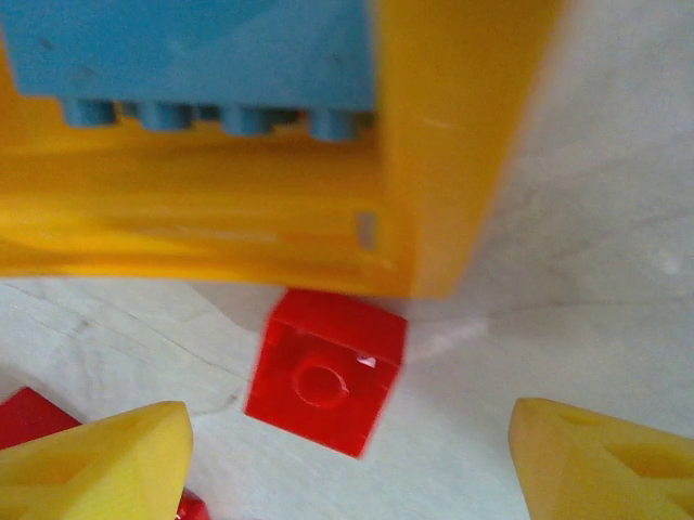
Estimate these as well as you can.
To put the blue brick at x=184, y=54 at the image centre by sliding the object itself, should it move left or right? right
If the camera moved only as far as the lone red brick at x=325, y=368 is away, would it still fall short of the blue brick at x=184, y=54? no
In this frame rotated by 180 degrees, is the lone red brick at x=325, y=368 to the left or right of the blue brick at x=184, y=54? left
